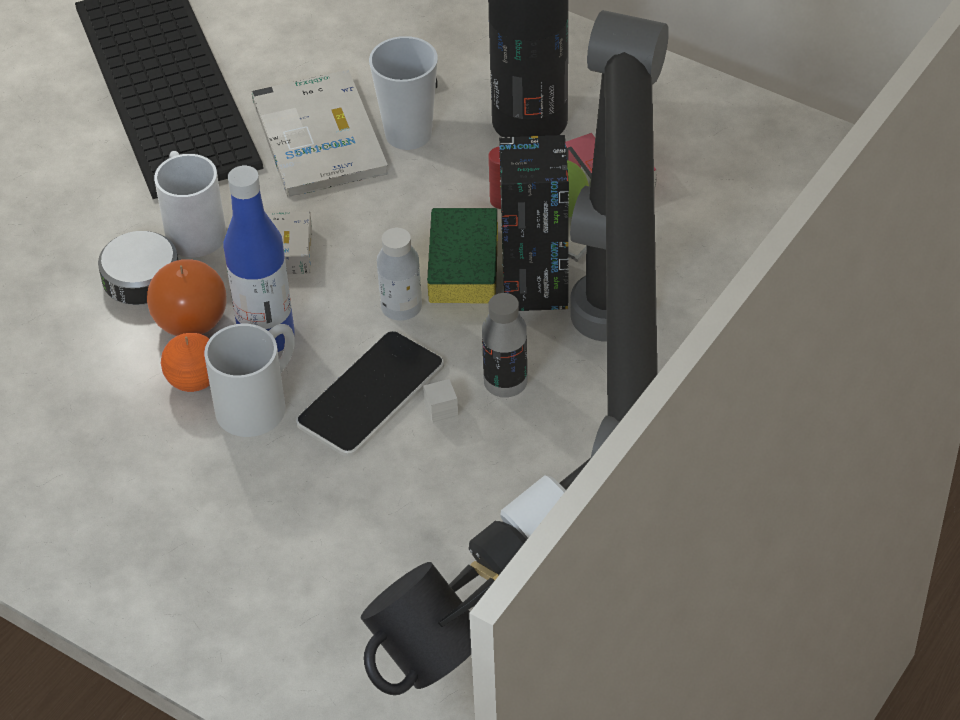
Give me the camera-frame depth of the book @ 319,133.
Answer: ~2.52 m.
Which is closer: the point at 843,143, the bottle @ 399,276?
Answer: The point at 843,143.
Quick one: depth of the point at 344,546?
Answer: ~2.15 m.
